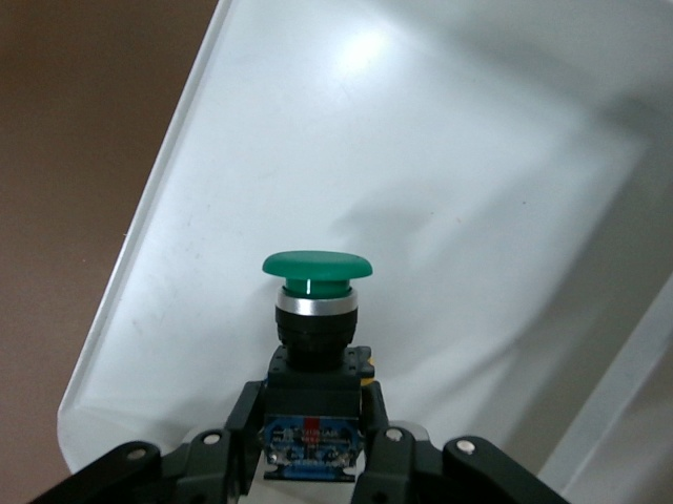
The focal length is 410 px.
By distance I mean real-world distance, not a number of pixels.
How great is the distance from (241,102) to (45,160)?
0.167 meters

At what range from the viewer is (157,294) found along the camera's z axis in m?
0.206

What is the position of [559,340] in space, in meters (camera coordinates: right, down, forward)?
(0.111, 0.044, 0.204)

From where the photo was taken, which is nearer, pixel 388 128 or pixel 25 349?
pixel 388 128

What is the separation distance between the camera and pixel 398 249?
0.652 ft

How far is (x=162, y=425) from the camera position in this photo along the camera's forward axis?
0.723ft

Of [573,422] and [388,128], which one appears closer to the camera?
[388,128]

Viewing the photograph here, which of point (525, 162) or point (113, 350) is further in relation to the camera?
point (113, 350)

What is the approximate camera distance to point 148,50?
9.82 inches

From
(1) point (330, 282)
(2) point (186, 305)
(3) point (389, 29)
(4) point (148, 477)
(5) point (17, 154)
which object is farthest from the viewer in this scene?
(5) point (17, 154)

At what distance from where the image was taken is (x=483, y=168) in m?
0.190

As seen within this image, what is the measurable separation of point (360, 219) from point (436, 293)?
2.08 inches

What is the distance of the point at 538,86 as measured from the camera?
0.183m

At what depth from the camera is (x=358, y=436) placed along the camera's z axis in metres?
0.133

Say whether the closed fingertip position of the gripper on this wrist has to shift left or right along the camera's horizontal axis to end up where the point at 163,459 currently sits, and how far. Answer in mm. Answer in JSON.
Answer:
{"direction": "left", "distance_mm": 39}

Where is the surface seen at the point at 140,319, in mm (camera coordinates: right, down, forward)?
(-102, 34, 208)

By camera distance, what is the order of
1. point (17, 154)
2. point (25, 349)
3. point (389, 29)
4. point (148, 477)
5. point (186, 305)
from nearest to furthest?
point (148, 477) → point (389, 29) → point (186, 305) → point (17, 154) → point (25, 349)

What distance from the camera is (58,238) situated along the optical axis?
0.277 meters

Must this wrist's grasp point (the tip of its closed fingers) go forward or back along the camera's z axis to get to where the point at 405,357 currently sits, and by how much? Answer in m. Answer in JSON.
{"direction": "forward", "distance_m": 0.046}

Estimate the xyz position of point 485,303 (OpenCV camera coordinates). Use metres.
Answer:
(0.073, 0.025, 0.202)

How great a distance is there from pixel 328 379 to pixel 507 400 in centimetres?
12.6

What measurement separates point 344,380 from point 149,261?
0.407 ft

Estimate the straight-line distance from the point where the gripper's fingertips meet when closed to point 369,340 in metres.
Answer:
0.054

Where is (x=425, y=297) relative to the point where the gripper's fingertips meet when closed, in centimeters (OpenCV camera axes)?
(5.4, -3.8, 3.9)

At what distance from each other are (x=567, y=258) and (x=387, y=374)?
10.6 centimetres

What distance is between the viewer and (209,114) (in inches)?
7.46

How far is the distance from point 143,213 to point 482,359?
0.185 meters
